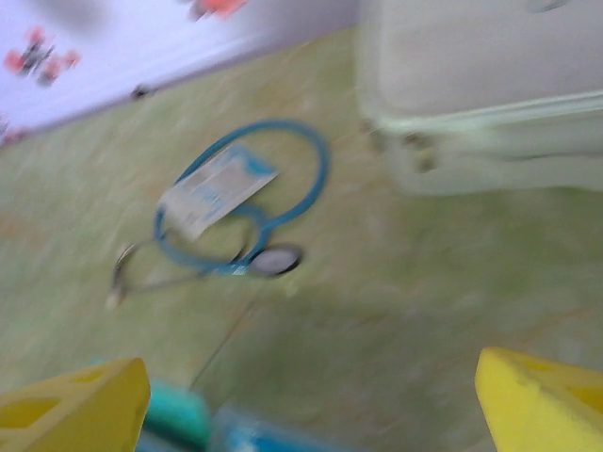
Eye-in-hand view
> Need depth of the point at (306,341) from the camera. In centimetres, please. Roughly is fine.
29 cm
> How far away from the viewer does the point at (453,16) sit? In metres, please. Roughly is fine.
0.26 m
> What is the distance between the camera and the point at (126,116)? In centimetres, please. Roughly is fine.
56 cm
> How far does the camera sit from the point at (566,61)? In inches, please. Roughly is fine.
8 in
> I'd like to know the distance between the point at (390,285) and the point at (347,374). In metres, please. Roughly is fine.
0.07 m
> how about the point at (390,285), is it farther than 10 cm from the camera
yep
